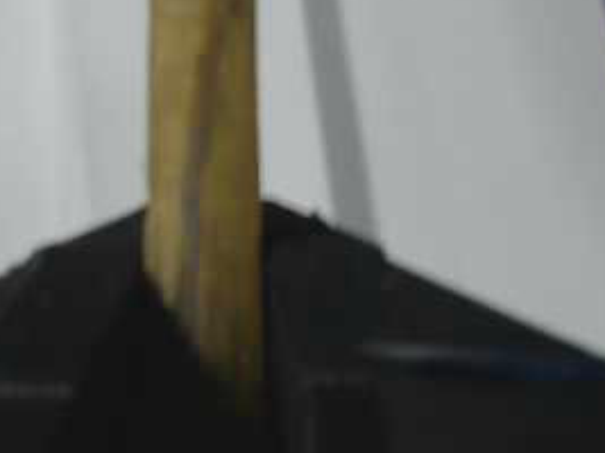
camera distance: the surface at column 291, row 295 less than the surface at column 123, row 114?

yes

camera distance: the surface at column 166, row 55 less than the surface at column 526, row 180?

yes

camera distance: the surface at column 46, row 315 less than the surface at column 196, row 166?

yes

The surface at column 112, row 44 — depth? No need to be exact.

14 inches

